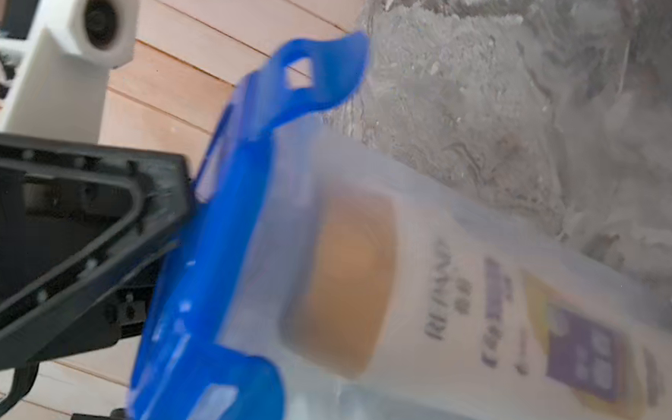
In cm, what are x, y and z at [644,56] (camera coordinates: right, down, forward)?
(11.6, -5.5, 21.5)

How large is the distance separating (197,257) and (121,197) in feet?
0.116

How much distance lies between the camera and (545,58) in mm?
269

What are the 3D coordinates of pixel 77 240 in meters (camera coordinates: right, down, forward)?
(-0.067, 0.007, 0.122)

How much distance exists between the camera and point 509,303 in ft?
0.402

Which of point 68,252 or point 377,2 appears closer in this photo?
point 68,252

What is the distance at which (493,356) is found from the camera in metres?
0.117

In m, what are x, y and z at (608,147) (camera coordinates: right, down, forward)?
(0.103, -0.022, 0.215)

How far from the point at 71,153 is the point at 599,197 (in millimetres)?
188

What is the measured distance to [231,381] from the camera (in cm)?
9.6

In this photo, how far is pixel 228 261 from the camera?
3.66 inches

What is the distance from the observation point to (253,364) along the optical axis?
0.321ft

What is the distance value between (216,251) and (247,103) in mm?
32

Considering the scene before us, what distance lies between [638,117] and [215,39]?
535 millimetres

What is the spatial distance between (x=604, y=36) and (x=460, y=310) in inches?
6.90

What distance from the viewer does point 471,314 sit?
11.7 cm

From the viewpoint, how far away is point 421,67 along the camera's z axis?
1.326 feet

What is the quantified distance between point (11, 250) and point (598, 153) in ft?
0.691

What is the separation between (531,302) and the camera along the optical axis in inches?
4.95
